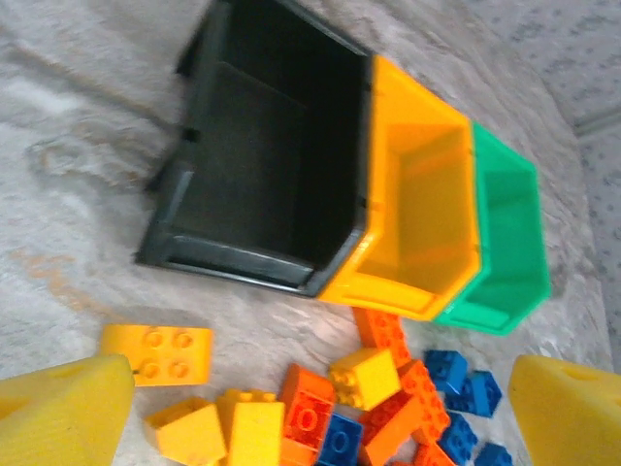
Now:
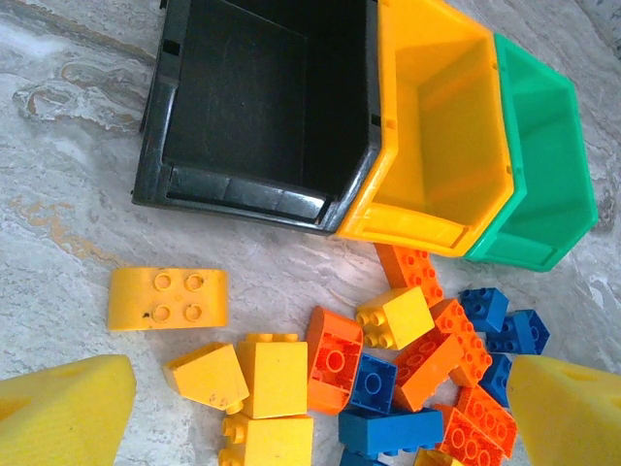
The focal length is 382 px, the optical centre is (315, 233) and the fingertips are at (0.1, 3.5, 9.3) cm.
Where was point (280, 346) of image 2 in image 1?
[258, 407]
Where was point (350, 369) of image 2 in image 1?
[320, 428]
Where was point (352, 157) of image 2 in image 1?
[339, 233]
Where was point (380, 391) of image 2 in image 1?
[346, 450]
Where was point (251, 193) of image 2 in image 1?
[245, 260]
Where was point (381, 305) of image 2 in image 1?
[353, 366]
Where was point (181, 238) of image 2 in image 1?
[172, 294]
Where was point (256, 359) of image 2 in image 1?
[235, 419]
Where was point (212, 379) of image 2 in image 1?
[192, 438]
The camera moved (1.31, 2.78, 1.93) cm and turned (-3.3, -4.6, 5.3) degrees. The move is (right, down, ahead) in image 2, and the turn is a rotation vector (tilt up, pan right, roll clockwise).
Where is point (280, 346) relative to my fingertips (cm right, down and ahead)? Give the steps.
Same point in image 1: (258, 407)
Lens distortion: small
With the camera's turn undone = (258, 407) rotated by (3.3, 4.6, -5.3) degrees = (305, 383)
Disparity in y = 383 - 346 = 37 px
Pixels from centre = 383 - 233 = 150 px
Depth = (focal length · move down - pixels from centre · move ahead) / disparity = (382 · 2.78 - 150 · 1.93) / 37 = (1061.96 - 289.5) / 37 = 772.46 / 37 = 20.9 cm
Right of the camera = (x - centre x) · depth / focal length = (280 - 315) · 20.9 / 382 = -1.9 cm
Down from the camera = (y - centre y) · depth / focal length = (346 - 233) · 20.9 / 382 = 6.2 cm
From the fingertips = (right, down, depth) - fingertips = (-1.9, 6.2, 20.9) - (0.1, 3.5, 9.3) = (-2.0, 2.7, 11.6) cm
Between the fingers? no
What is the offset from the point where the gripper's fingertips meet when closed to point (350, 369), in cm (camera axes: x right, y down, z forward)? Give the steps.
Same point in image 1: (320, 428)
Lens distortion: small
With the camera's turn undone = (320, 428) rotated by (3.3, 4.6, -5.3) degrees = (367, 399)
Disparity in y = 399 - 369 = 30 px
Pixels from centre = 399 - 233 = 166 px
Depth = (focal length · move down - pixels from centre · move ahead) / disparity = (382 · 2.78 - 166 · 1.93) / 30 = (1061.96 - 320.38) / 30 = 741.58 / 30 = 24.7 cm
Right of the camera = (x - centre x) · depth / focal length = (350 - 315) · 24.7 / 382 = 2.3 cm
Down from the camera = (y - centre y) · depth / focal length = (369 - 233) · 24.7 / 382 = 8.8 cm
From the fingertips = (right, down, depth) - fingertips = (2.3, 8.8, 24.7) - (0.1, 3.5, 9.3) = (2.2, 5.3, 15.4) cm
Between the fingers? no
